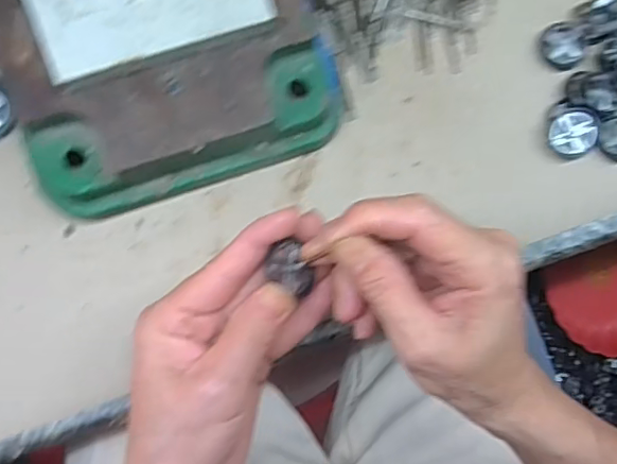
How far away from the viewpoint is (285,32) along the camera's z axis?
0.317 meters

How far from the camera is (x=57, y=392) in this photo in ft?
1.071

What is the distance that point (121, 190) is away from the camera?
12.58 inches

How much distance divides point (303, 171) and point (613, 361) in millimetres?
626

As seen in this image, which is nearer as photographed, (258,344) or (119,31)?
(258,344)

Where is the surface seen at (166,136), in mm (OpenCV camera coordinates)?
(-68, -44, 301)

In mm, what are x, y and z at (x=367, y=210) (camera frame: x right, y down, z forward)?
(23, -7, 234)

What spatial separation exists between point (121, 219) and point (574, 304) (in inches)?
24.83

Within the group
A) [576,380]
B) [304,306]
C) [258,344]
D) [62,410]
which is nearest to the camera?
[258,344]

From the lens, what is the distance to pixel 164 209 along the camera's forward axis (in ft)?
1.115

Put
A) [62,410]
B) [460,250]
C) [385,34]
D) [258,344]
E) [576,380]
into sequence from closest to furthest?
[460,250] → [258,344] → [62,410] → [385,34] → [576,380]

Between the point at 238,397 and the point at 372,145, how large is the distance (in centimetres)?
17.1

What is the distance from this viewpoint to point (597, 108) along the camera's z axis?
0.354 meters

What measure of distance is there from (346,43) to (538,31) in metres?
0.117

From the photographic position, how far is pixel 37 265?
0.328 meters

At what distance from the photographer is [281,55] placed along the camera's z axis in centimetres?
32.7

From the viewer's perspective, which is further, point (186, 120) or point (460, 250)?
point (186, 120)

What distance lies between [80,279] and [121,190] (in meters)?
0.054

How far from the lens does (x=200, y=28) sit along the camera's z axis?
30.3 centimetres

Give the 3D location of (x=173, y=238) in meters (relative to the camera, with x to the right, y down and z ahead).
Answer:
(-0.074, 0.005, 0.338)

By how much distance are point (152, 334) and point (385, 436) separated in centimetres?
30.8

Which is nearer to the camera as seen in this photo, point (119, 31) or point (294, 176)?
point (119, 31)

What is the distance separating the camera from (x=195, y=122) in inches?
11.98
